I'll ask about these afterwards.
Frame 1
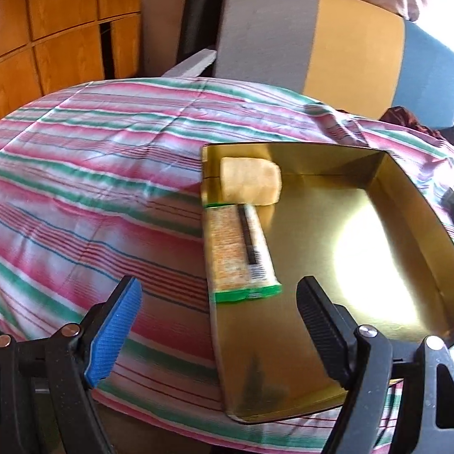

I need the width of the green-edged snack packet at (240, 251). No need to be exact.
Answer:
57 mm
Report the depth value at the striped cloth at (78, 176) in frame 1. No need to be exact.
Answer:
316 mm
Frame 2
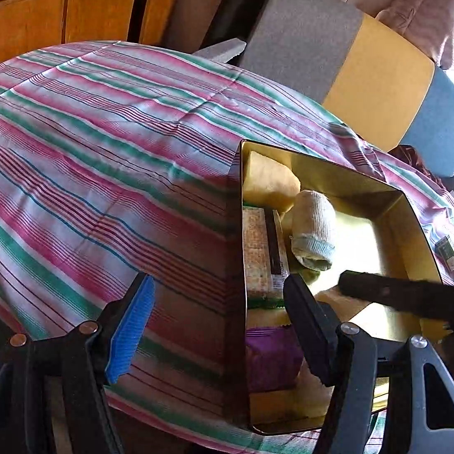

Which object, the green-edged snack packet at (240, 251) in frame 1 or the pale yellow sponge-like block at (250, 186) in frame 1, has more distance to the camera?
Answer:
the pale yellow sponge-like block
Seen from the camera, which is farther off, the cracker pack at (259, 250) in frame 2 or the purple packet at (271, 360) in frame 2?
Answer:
the cracker pack
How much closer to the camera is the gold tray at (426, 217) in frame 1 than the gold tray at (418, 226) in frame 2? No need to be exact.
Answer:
41 mm
